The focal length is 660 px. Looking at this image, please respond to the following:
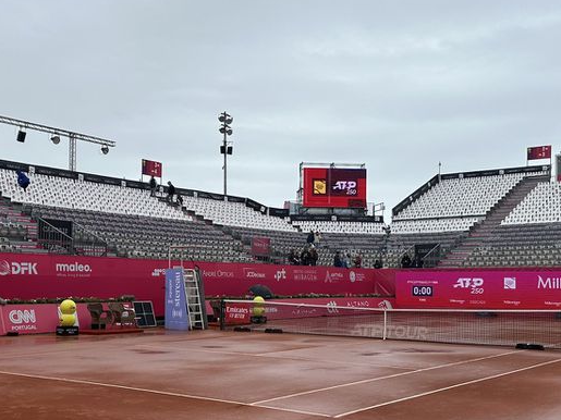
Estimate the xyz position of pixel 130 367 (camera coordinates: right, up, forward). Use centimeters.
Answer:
(-363, -381, 1543)

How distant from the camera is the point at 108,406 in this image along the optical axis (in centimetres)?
1039

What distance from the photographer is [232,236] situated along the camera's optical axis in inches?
1988

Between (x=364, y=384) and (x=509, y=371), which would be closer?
(x=364, y=384)

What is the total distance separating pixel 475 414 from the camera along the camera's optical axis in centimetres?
1037

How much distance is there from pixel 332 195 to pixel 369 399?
5501 centimetres

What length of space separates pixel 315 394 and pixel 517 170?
197 ft

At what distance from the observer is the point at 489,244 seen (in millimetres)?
50906

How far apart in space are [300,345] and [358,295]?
2368cm

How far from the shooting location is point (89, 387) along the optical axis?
482 inches

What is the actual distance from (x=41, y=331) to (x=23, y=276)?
10.00 feet

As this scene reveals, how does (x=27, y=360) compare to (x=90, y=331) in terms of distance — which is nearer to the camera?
(x=27, y=360)

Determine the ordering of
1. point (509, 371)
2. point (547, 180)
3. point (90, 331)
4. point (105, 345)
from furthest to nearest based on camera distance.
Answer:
point (547, 180), point (90, 331), point (105, 345), point (509, 371)

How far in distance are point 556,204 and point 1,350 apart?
4651 centimetres

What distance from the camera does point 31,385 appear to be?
12.4 metres

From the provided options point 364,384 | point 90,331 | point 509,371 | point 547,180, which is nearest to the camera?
point 364,384

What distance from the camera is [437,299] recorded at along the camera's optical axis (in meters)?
39.7

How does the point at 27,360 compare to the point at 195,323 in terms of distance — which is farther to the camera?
the point at 195,323

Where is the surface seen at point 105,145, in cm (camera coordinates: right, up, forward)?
(-1441, 527, 5357)

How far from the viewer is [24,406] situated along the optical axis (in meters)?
10.3

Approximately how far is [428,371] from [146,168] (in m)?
47.7

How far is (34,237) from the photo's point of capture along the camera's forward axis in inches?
1352

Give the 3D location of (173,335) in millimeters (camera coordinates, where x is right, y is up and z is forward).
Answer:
(-4224, -4988, 25460)
